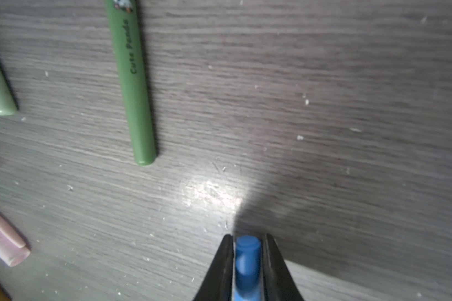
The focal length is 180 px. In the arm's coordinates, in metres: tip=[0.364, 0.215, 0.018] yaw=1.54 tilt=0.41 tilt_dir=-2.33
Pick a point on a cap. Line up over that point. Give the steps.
Cap: at (248, 253)
Spot straight below the gripper: (246, 243)
Error right in the image ≈ 0.004 m
Error up in the image ≈ 0.003 m
Image right, in the arm's axes = (cos(yaw), sin(yaw)) = (cos(1.54), sin(1.54)) = (0.031, 1.000)
Image up, in the arm's axes = (-sin(yaw), cos(yaw)) = (-1.000, 0.031)
Move = error right * image right + error up * image up = 0.004 * (0.031, 1.000) + 0.003 * (-1.000, 0.031) = (-0.003, 0.004) m
Target = tip + move = (0.364, 0.215) + (-0.003, 0.004) = (0.361, 0.219) m
Length of the move = sqrt((-0.003)^2 + 0.004^2) = 0.005 m
Lined up before moving (within 0.02 m)? 0.005 < 0.02, so yes
